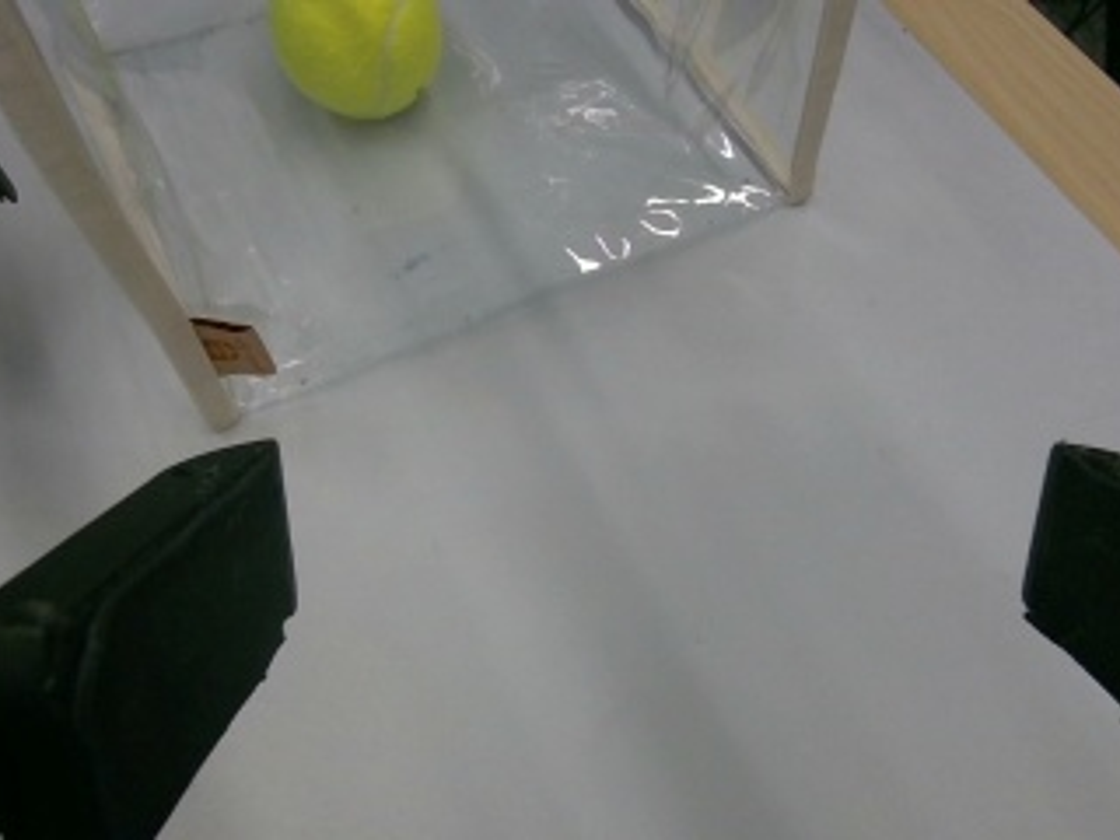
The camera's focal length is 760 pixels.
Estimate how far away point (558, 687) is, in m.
0.23
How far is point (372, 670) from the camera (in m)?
0.23
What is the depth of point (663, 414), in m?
0.28
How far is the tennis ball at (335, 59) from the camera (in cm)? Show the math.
Actual size ≈ 6.1 cm
Edge pixels: (278, 59), (439, 59)
Size in pixels = 439 − 278 = 161 px
Depth = focal length × actual size / size in pixels = 760 × 6.1 / 161 = 28.8 cm
